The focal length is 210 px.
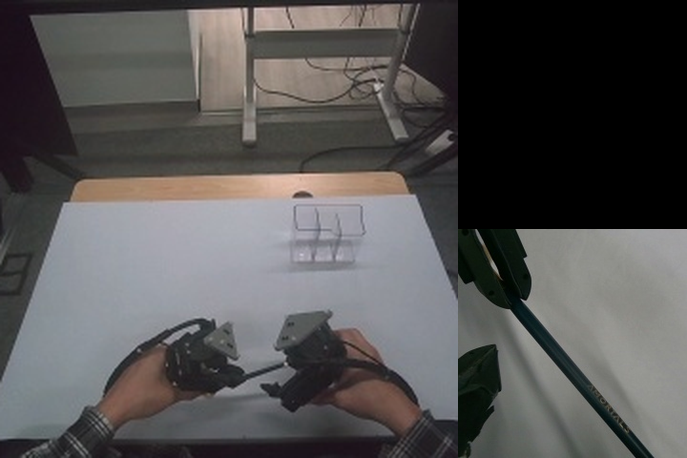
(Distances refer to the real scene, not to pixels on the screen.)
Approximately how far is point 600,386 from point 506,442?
75 mm

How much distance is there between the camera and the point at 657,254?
20.0cm

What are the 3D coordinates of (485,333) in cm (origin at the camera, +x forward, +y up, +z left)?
(16.8, 0.8, 7.0)

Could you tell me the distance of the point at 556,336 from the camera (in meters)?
0.17

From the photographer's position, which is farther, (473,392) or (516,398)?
(516,398)

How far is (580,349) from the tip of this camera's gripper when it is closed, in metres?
0.05

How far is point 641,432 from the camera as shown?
0.471 ft

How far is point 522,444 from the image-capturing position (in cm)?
14.0

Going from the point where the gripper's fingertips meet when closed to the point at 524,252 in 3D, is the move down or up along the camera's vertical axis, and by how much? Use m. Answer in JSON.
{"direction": "up", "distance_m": 0.056}

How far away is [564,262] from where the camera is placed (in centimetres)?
19.4

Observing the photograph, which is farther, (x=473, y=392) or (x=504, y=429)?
(x=504, y=429)

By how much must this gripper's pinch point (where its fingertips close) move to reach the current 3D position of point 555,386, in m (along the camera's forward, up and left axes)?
(0.042, -0.026, 0.024)

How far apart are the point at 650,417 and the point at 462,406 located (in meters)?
0.13

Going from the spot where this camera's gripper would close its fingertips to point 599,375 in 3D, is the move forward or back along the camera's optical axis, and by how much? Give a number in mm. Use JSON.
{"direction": "forward", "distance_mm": 45}

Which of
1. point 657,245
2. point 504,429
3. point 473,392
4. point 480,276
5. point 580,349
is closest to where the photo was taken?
point 473,392

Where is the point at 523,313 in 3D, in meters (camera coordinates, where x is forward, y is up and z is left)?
(0.107, 0.015, 0.025)

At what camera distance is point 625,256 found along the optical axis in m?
0.20

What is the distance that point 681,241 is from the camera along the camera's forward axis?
0.21m

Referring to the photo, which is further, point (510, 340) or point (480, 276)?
point (510, 340)

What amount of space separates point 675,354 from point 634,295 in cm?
6.2

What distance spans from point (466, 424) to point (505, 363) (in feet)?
0.31

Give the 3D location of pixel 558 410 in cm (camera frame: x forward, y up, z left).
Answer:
(14.8, -4.8, 1.0)

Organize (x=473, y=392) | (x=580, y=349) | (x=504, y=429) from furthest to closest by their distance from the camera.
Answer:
(x=580, y=349) → (x=504, y=429) → (x=473, y=392)

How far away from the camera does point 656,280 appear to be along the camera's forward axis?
18.9cm

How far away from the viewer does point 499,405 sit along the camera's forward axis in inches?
5.84

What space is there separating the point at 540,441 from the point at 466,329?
10.4 cm

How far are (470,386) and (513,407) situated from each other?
85mm
